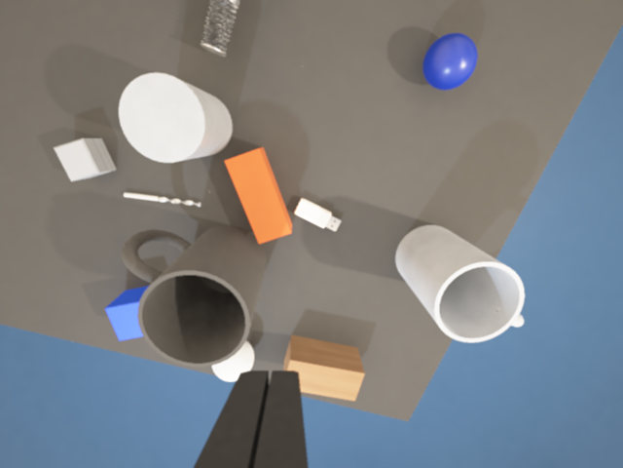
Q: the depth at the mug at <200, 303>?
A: 28.4 cm
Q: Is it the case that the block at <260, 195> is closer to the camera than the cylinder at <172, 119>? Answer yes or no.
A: no
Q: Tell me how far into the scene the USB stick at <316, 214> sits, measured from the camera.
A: 29.1 cm
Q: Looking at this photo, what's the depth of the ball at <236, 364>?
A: 30.1 cm
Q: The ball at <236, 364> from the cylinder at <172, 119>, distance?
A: 22.6 cm
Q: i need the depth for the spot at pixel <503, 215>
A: 30.8 cm
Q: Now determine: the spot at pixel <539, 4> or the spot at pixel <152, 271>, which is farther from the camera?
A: the spot at pixel <539, 4>
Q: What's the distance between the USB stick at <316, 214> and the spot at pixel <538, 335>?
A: 118.5 cm
